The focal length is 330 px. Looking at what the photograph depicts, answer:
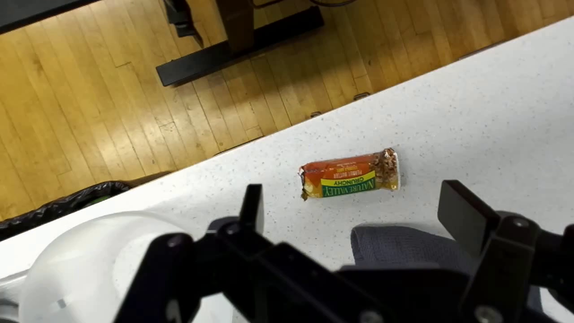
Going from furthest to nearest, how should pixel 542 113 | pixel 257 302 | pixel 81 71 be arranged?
pixel 81 71
pixel 542 113
pixel 257 302

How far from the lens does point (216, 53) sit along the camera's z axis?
44.81 inches

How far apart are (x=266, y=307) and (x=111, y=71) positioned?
50.87 inches

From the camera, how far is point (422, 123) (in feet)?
1.37

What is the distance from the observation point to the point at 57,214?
77.1 cm

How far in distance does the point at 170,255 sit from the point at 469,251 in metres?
0.12

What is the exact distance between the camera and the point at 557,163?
440mm

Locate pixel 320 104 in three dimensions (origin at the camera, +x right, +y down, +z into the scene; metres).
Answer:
(0.123, -0.224, 1.275)

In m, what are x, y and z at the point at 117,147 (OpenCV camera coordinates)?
(-0.624, -0.051, 1.198)

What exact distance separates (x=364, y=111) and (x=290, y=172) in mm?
121

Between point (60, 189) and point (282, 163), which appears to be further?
point (60, 189)

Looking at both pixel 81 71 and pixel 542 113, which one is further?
pixel 81 71

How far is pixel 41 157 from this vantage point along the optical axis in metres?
1.17

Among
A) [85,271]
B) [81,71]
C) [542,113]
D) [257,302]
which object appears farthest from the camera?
[81,71]

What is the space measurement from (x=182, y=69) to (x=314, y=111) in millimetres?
502

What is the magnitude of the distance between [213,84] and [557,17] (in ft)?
4.68

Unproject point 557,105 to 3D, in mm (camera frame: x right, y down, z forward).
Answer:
(355, -75, 435)

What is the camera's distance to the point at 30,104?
1153 millimetres

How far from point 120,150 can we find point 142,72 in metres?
0.29

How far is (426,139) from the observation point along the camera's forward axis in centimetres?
42.0

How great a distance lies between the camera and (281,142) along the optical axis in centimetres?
40.8

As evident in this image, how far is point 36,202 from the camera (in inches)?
46.69

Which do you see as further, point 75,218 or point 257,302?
point 75,218
